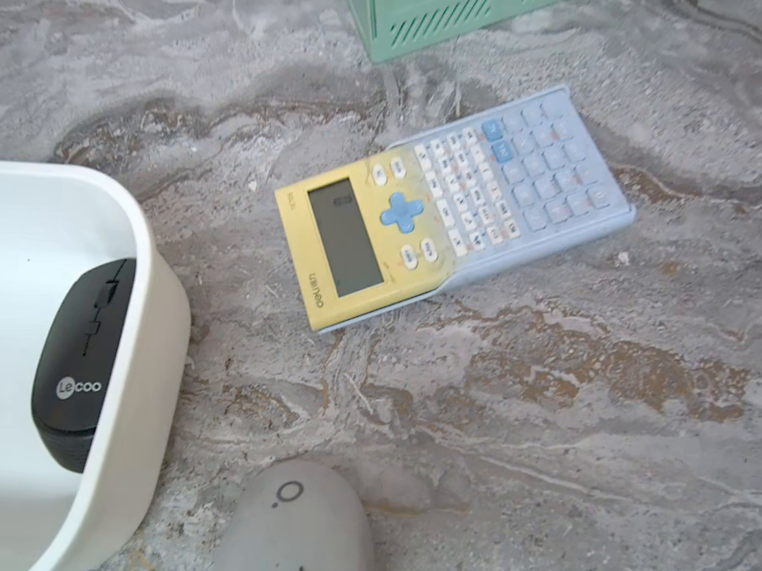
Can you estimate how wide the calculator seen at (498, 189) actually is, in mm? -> 83 mm, roughly.
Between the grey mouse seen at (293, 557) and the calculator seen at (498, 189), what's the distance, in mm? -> ~184 mm
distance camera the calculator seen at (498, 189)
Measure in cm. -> Close to 23.0 cm.
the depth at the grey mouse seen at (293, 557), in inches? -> It's 6.8 in away.
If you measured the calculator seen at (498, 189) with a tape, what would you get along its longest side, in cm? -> 16.3 cm end to end.
